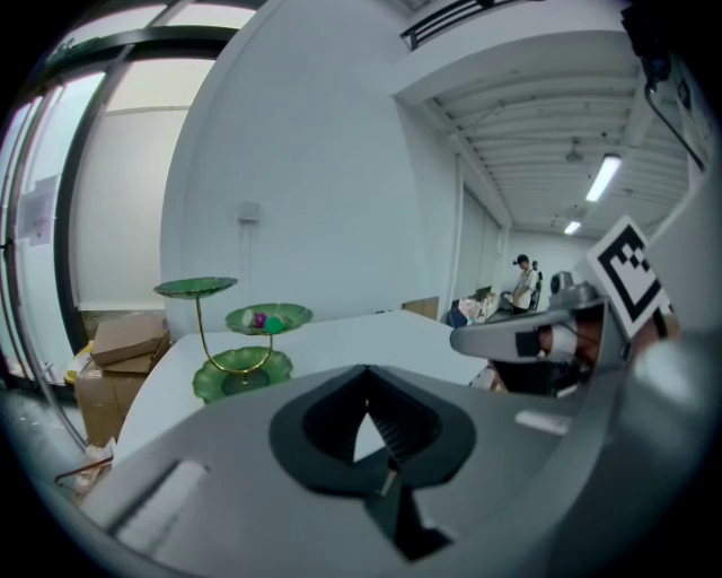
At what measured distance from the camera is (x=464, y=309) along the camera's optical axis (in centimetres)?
266.4

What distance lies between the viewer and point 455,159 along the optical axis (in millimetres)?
1615

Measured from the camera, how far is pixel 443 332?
73.8 centimetres

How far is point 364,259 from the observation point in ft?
3.40

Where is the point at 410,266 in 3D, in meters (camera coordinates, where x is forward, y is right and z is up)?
(1.328, 0.381, 0.132)

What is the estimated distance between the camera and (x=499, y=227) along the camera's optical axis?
3.80 meters

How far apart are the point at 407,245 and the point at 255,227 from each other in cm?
102.2

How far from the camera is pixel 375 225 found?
41.03 inches

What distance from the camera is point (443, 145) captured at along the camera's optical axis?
143.3 centimetres

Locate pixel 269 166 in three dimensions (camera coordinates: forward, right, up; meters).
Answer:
(0.621, -0.419, 0.526)

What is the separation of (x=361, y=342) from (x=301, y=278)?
0.43 metres

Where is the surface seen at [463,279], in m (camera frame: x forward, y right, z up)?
(2.565, 1.655, 0.068)

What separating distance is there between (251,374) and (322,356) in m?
0.22

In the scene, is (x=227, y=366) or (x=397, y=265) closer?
(x=227, y=366)

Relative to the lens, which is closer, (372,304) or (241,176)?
(241,176)

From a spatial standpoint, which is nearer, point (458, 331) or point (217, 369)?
point (458, 331)

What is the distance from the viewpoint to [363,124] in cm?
84.8

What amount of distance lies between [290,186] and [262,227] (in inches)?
9.19

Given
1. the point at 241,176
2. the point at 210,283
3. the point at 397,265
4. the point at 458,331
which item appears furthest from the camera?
the point at 397,265

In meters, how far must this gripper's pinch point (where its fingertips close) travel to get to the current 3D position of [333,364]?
0.43

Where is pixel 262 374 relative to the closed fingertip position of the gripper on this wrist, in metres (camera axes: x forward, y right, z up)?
(0.265, -0.268, -0.183)

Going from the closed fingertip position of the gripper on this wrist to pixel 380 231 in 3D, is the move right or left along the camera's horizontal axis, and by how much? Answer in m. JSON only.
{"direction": "right", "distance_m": 0.112}

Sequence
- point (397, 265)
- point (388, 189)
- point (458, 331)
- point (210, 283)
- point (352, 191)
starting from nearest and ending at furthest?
point (458, 331)
point (210, 283)
point (352, 191)
point (388, 189)
point (397, 265)

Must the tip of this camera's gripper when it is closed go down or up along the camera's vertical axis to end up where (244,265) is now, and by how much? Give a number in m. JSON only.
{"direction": "up", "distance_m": 0.130}

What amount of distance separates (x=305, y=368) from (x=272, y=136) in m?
0.97

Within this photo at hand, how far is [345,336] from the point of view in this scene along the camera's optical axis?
2.186ft

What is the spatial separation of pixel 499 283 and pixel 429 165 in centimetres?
431.5
